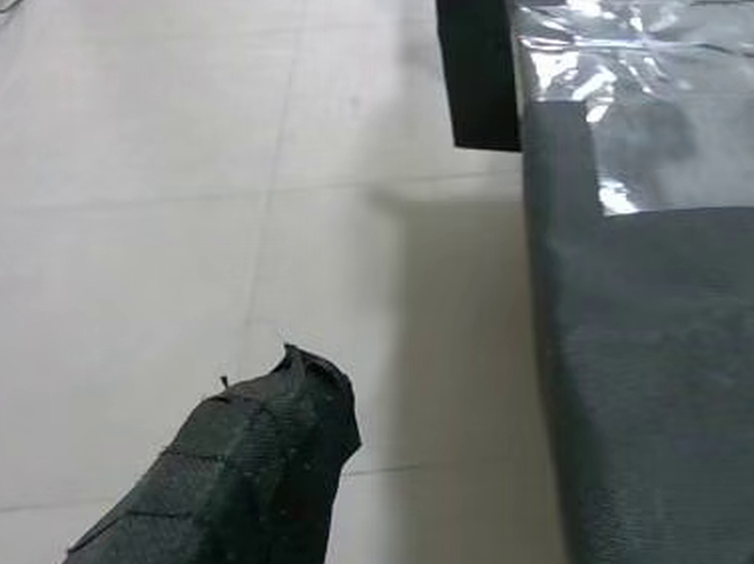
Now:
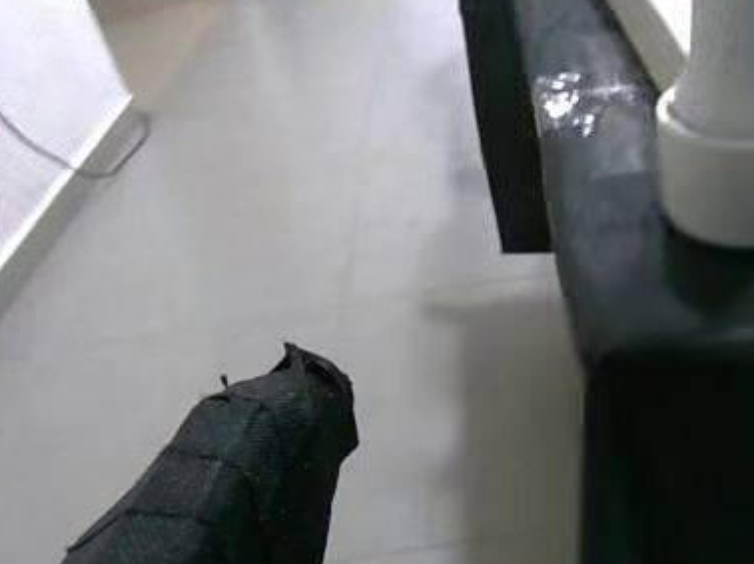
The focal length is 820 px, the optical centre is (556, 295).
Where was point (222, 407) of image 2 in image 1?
on the gripper
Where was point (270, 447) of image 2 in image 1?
on the gripper
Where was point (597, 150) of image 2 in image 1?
moved
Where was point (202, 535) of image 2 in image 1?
on the gripper
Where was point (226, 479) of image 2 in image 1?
on the gripper
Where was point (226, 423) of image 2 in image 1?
on the gripper
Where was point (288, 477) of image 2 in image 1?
on the gripper
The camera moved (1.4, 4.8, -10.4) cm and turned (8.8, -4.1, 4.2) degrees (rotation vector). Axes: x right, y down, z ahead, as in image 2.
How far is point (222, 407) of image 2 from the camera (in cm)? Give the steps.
Match in image 1: it moves with the camera, so can't triangulate
Depth by eye ~ 8.5 cm
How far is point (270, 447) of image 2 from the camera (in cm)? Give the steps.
Match in image 1: it moves with the camera, so can't triangulate
Depth by eye ~ 8.1 cm
